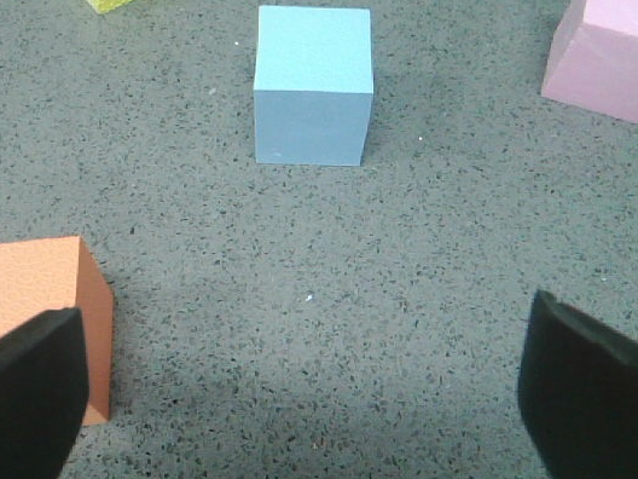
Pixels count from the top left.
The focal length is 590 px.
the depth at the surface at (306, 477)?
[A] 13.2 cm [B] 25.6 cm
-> [B] 25.6 cm
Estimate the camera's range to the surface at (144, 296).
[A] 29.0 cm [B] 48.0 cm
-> [A] 29.0 cm
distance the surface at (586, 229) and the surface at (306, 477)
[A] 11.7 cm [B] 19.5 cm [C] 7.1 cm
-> [B] 19.5 cm
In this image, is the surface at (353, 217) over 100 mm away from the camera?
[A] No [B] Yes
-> [B] Yes
